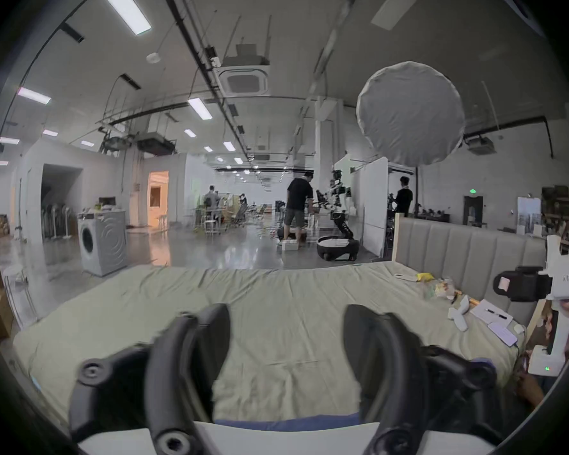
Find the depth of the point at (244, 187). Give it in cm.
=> 718.4 cm
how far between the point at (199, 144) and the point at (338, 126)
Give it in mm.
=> 5636 mm
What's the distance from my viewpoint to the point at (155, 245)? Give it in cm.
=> 355.8 cm
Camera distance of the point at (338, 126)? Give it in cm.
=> 571.7 cm
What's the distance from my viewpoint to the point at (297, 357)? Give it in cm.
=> 42.5 cm
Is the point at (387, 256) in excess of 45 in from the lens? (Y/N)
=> Y
